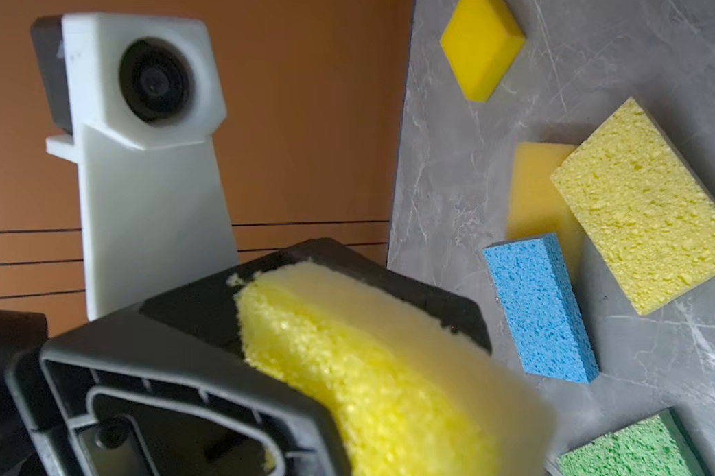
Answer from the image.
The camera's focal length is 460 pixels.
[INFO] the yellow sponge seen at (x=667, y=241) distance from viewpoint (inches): 12
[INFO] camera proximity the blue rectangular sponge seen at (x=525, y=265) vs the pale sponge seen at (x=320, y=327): pale sponge
